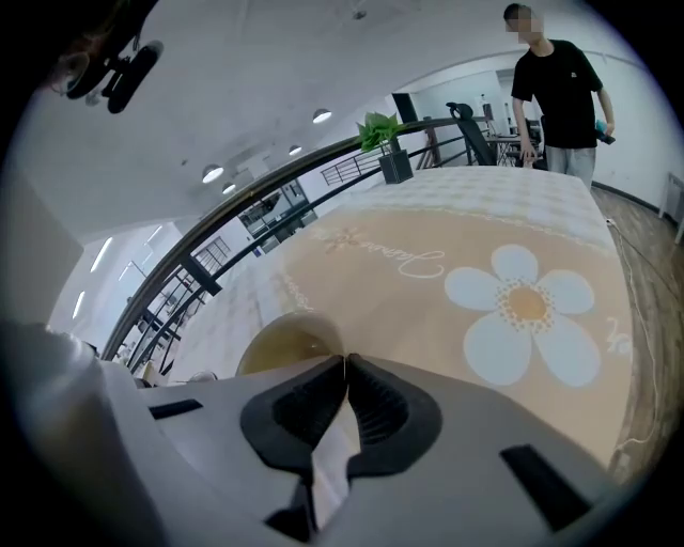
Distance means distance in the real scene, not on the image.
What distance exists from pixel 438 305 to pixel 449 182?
444 millimetres

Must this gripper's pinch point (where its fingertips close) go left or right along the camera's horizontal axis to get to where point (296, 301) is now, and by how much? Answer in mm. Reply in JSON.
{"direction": "left", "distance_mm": 79}

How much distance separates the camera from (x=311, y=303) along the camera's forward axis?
0.244 m

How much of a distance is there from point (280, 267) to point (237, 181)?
6.158 metres

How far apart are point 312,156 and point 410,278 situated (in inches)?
31.71

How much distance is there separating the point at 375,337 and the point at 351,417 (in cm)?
8.1

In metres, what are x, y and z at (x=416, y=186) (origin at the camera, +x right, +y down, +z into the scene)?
(0.229, -0.294, 0.469)

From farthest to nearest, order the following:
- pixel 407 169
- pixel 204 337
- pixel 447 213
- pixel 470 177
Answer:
pixel 407 169 → pixel 470 177 → pixel 204 337 → pixel 447 213

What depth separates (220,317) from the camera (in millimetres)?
348

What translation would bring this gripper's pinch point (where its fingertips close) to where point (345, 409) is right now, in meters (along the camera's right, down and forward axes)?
(0.006, 0.072, 0.017)

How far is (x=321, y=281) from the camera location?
280 millimetres

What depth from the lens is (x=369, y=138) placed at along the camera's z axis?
43.9cm

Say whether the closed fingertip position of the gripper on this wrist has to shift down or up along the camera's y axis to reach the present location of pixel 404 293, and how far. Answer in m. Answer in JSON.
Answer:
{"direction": "up", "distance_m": 0.031}

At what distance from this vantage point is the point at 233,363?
0.210m

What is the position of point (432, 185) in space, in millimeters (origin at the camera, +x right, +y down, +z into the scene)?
(262, -277, 424)

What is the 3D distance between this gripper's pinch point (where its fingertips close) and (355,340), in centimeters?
6.7

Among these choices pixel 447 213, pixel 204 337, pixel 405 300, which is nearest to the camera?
pixel 405 300

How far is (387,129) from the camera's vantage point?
1.316 feet

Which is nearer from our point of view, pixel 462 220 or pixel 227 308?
pixel 462 220

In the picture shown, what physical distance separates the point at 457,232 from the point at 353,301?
0.655 ft

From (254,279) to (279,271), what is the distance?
108mm

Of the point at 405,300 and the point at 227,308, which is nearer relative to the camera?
the point at 405,300

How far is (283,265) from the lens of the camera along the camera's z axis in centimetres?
40.7

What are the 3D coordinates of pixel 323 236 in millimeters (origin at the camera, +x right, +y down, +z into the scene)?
(-66, -108, 440)

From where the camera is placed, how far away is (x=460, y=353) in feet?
0.375

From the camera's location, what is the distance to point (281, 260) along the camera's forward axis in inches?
17.39

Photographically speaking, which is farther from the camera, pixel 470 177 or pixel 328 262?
pixel 470 177
